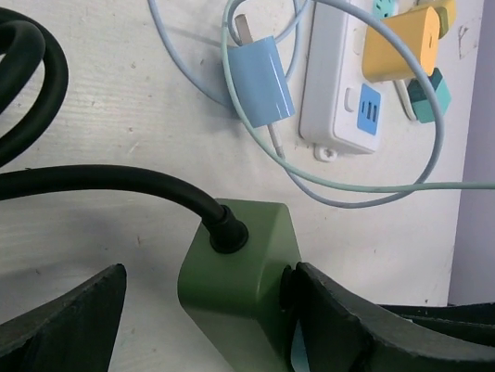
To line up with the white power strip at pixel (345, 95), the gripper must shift right.
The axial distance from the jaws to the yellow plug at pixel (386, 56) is 166 mm.
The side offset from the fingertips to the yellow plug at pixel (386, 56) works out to 119 mm right.
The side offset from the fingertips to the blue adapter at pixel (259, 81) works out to 23 mm right.
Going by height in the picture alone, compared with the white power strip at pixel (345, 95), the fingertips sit lower.
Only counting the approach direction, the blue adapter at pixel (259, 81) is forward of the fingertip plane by 90 mm.
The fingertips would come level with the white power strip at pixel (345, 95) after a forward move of 146 mm.
